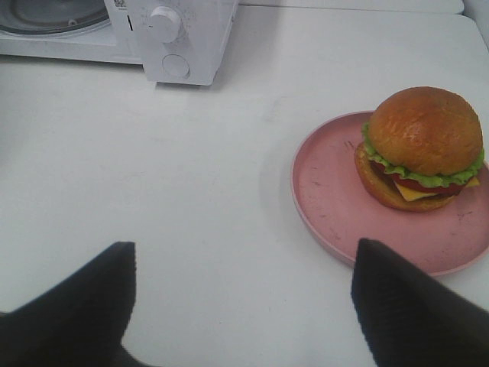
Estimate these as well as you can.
- How far is the round button at 176,65 displaced vertically from the end effector's aim, in the end effector frame? Measure in cm.
- Up by 2.1 centimetres
- From fingertips to the pink plate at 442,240, what's the distance? Measure in cm.
- 33.0 centimetres
- The burger, left or right of the fingertips, and how much? Measure in cm.
- Right by 16.2 centimetres
